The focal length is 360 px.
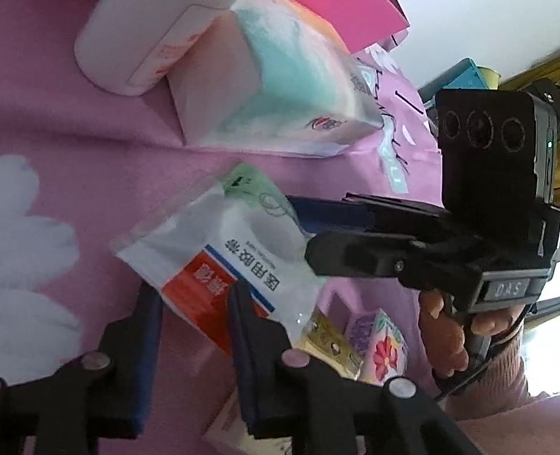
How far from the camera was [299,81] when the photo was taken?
0.456 ft

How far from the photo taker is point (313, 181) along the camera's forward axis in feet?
0.746

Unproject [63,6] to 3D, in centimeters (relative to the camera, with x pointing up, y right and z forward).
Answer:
(10.5, -9.5, 12.1)

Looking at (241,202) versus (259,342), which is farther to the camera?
(241,202)

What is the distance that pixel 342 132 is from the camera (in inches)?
7.86

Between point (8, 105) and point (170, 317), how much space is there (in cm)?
9.9

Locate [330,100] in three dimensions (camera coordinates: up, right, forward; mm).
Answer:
(57, 25, 159)

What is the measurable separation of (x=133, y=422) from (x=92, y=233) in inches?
2.82

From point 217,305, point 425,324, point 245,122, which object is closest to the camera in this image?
point 217,305

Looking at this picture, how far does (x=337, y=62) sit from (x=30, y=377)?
0.195m

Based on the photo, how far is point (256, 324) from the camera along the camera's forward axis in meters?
0.099

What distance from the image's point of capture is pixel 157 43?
0.112m

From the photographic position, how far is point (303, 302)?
14.3 cm

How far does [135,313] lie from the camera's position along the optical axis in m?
0.095

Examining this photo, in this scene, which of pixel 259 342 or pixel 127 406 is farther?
pixel 259 342

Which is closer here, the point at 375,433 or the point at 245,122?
the point at 375,433

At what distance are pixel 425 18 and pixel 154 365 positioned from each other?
734 millimetres

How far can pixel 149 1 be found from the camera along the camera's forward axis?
0.096m

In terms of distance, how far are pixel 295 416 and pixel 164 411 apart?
0.214ft

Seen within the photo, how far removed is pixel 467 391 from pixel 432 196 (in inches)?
10.84

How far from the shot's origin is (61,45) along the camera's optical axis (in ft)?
0.382

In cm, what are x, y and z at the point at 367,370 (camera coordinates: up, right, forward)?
(-7.4, 4.9, 17.5)

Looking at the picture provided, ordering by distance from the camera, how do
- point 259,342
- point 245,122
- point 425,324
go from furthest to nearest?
1. point 425,324
2. point 245,122
3. point 259,342
